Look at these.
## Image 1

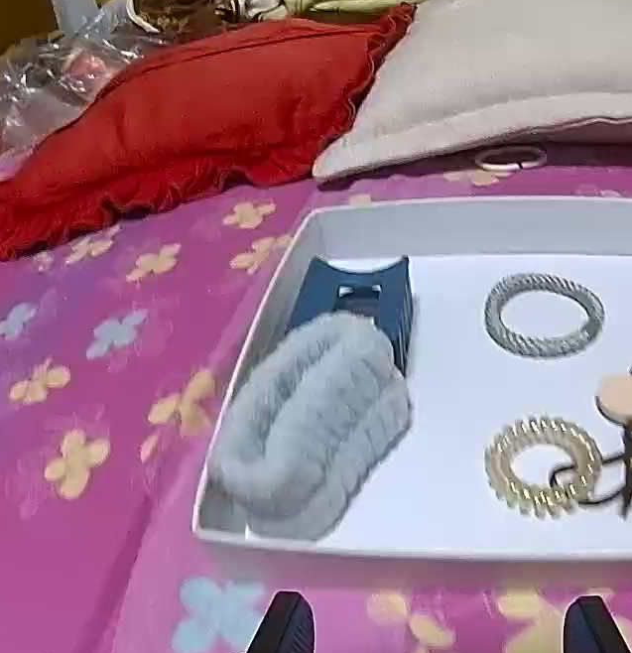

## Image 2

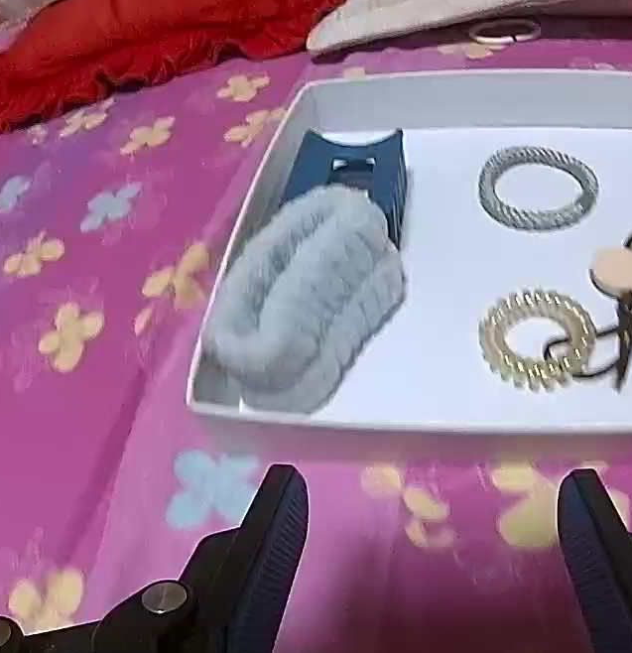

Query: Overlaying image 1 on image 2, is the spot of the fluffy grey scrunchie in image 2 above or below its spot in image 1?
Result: Above
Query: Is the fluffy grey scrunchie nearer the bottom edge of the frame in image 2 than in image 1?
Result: No
